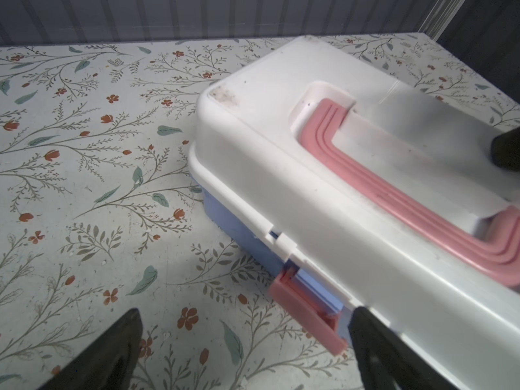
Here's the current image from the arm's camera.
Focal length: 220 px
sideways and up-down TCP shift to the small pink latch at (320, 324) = 4 centimetres right / 3 centimetres down
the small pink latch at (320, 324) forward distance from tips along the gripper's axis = 2 centimetres
